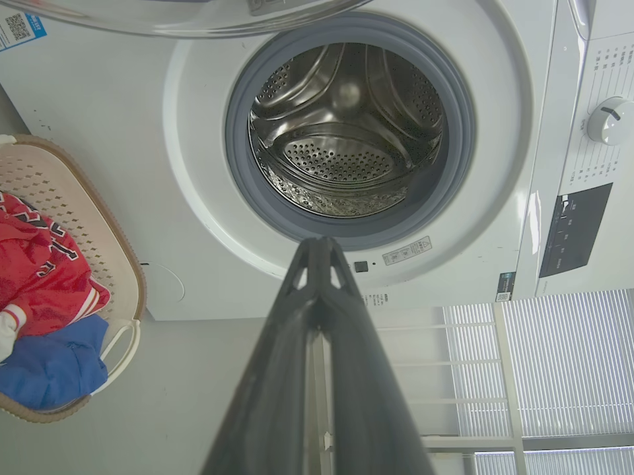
The scene depth at the spot at (586, 222) is 0.470 meters.
Of the washing machine at pixel (100, 99) and the spot at (605, 46), the camera is farther from the washing machine at pixel (100, 99).
The distance between the lens and the spot at (24, 210) is 0.433 meters.
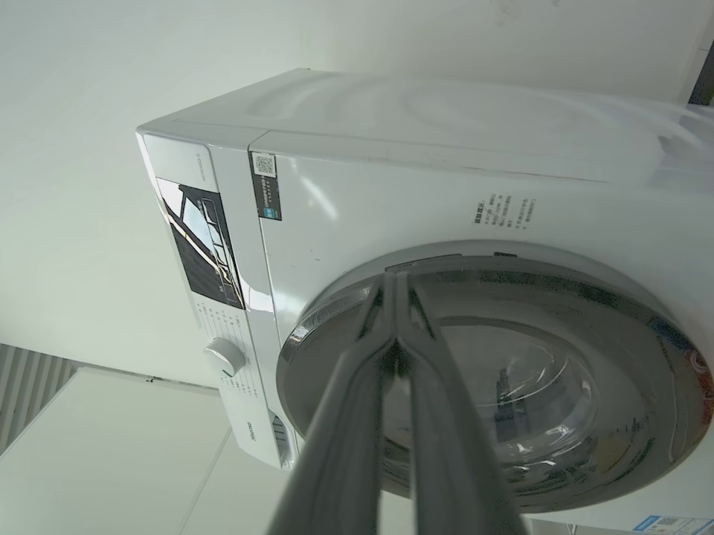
The scene depth at the spot at (471, 241) is 0.332 meters.
Of the spot at (132, 340) and the washing machine door at pixel (550, 386), the camera is farther from the spot at (132, 340).
The distance between the lens and the spot at (137, 309) is 1.494 meters.
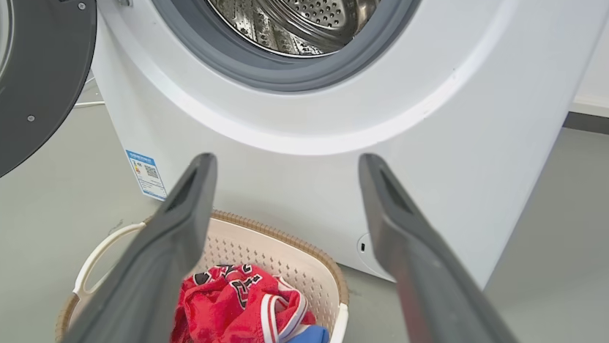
The scene depth at the spot at (39, 220) is 0.725 meters.
Of the spot at (366, 293) and the spot at (467, 75), the camera is farther from the spot at (366, 293).
The distance between the lens and the spot at (401, 97) is 0.384 meters.
